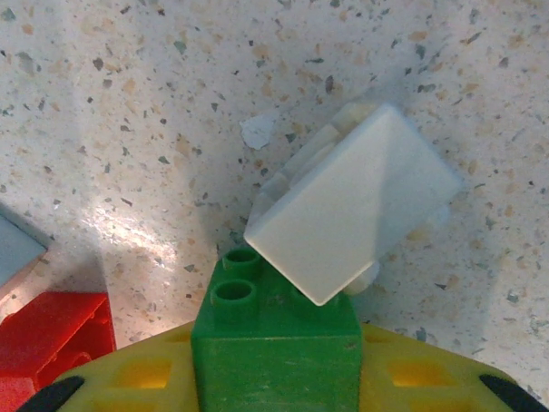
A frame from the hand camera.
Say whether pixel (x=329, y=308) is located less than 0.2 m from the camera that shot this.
yep
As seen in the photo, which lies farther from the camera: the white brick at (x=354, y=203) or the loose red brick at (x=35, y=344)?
loose red brick
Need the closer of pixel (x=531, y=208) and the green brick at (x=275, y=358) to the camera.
green brick at (x=275, y=358)
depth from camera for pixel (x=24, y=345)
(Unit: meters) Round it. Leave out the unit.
0.08
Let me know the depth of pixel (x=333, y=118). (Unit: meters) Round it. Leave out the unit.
0.08
